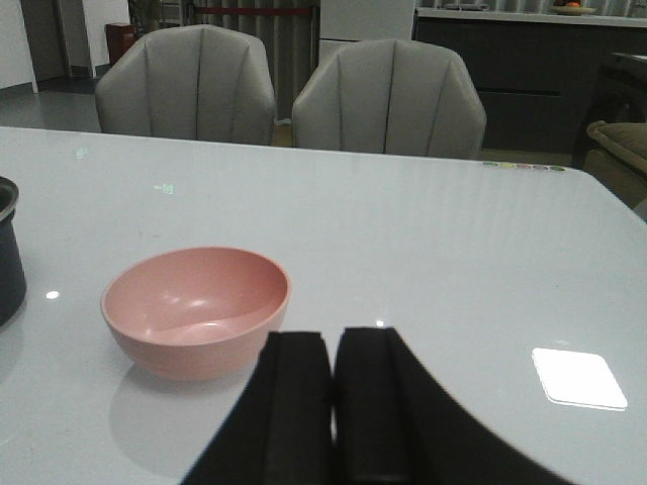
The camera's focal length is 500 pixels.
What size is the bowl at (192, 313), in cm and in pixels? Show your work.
Actual span ≈ 12.3 cm
Opposite edges: (103, 313), (284, 313)
Apparent span = 284 - 103 = 181 px
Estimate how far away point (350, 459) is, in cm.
7.2
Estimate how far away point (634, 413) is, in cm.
35.2
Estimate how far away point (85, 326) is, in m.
0.419
